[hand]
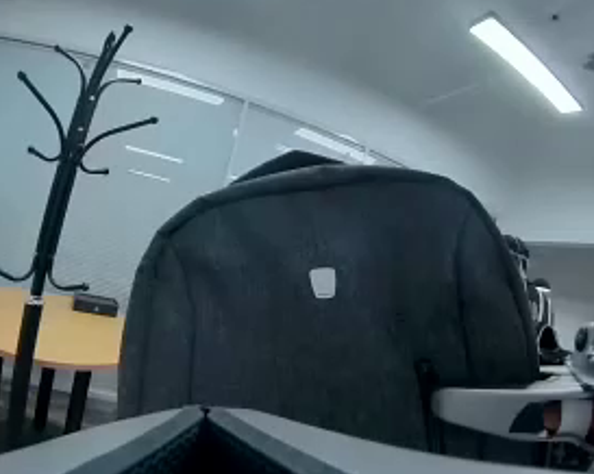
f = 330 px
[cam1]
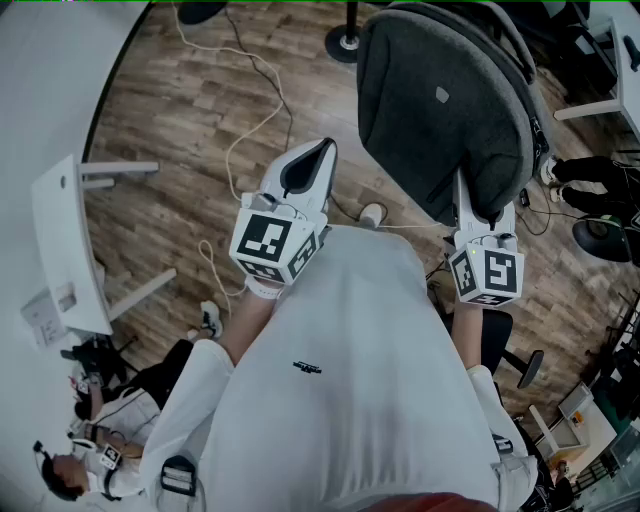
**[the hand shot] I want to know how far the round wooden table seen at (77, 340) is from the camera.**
approx. 1.0 meters

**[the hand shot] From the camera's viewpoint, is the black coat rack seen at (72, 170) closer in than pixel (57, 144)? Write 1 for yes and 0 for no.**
1

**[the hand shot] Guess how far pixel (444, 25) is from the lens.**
approx. 2.4 meters

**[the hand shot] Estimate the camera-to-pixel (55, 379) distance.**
approx. 1.6 meters

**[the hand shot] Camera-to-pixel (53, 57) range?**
approx. 1.6 meters

